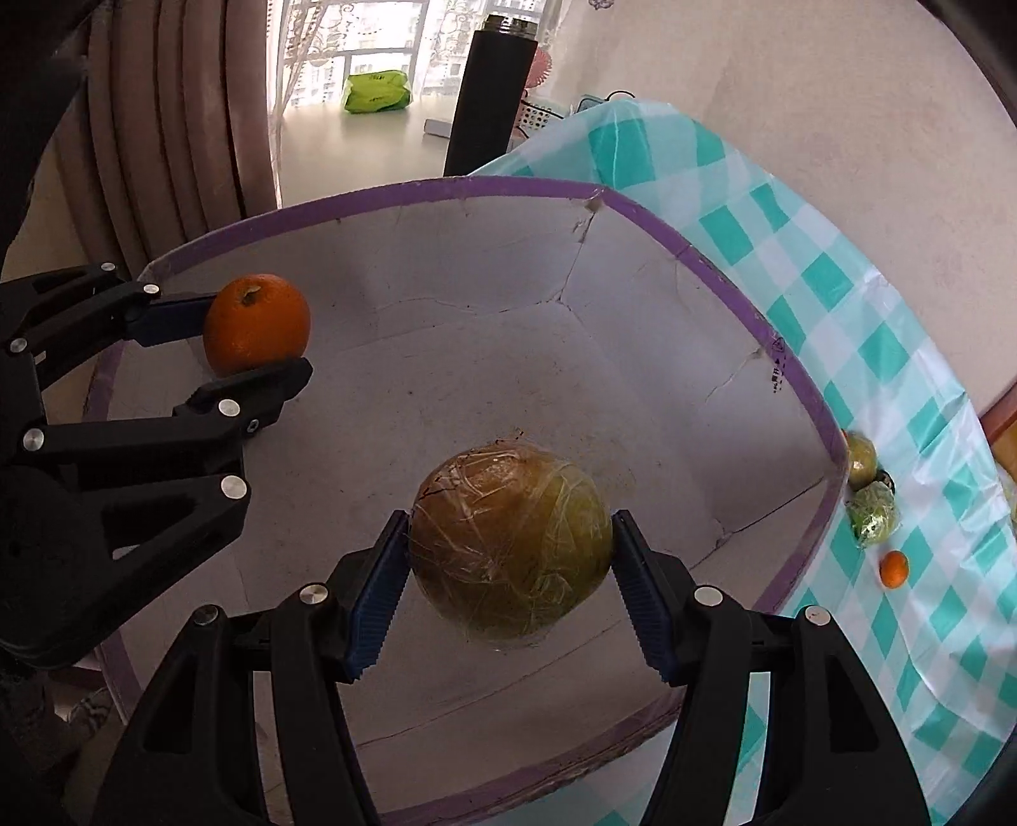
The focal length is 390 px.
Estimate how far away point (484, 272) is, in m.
0.272
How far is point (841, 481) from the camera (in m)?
0.139
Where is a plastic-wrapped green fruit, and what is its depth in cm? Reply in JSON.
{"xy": [510, 528], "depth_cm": 9.4}
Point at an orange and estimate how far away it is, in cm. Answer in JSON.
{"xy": [259, 316], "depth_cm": 11.4}
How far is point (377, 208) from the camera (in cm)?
19.3
